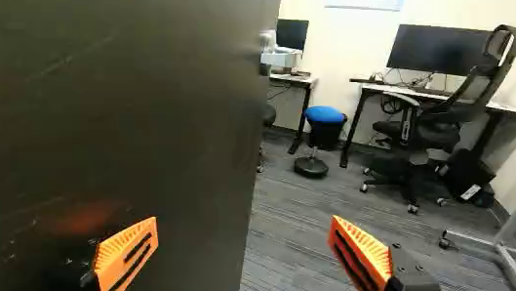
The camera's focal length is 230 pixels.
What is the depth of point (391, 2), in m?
2.09
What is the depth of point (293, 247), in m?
1.34
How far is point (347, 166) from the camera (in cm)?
239.1
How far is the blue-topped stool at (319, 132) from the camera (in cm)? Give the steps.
Physical span ≈ 61.8 cm
Edge pixels: (304, 175), (329, 106)
Span in pixels = √((329 − 304)² + (175 − 106)²) = 73 px
Depth = focal length × physical span / span in pixels = 230 × 61.8 / 73 = 194.7 cm
